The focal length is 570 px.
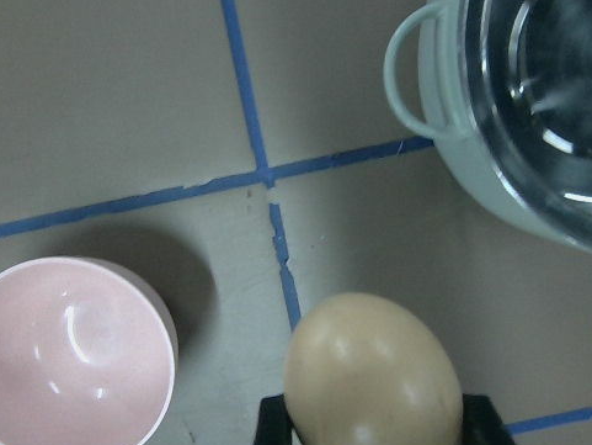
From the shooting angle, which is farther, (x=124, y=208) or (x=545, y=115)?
(x=124, y=208)

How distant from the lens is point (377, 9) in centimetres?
41.0

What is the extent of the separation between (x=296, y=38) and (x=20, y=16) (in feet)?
0.661

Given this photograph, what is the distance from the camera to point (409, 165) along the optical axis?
425 millimetres

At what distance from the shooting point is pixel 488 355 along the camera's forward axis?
0.441m

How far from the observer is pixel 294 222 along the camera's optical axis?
43.7cm

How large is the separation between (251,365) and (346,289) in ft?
0.320

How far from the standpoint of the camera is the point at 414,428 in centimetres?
14.1

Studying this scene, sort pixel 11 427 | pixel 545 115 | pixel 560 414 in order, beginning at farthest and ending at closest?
1. pixel 560 414
2. pixel 11 427
3. pixel 545 115

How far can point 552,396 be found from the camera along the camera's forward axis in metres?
0.442

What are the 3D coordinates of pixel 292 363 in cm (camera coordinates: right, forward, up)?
(-0.1, 15.8, -3.9)

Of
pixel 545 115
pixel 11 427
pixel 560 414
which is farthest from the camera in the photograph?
pixel 560 414

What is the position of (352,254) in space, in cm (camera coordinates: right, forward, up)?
(4.4, 43.7, -2.5)

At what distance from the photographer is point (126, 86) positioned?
1.414 feet

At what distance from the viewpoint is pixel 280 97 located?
42.4cm

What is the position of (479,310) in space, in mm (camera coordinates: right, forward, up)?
(143, 436, -68)

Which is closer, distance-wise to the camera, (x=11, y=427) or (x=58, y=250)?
(x=11, y=427)

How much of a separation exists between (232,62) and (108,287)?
0.189 metres

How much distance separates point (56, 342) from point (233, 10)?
0.281 m

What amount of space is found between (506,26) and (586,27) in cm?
5.4

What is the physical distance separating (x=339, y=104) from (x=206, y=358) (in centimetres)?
22.3

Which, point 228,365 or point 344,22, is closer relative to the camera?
point 344,22

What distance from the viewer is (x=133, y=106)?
17.04 inches
